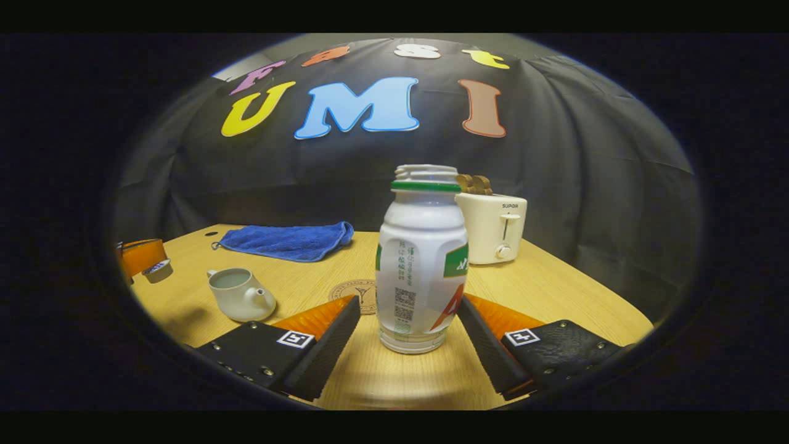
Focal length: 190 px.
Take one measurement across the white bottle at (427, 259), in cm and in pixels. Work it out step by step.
True span: about 5.8 cm
Endpoints: (376, 259), (467, 259)
Apparent span = 467 - 376 = 91 px
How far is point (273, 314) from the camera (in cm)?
18.7
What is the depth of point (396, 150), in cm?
46.4
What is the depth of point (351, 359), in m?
0.138
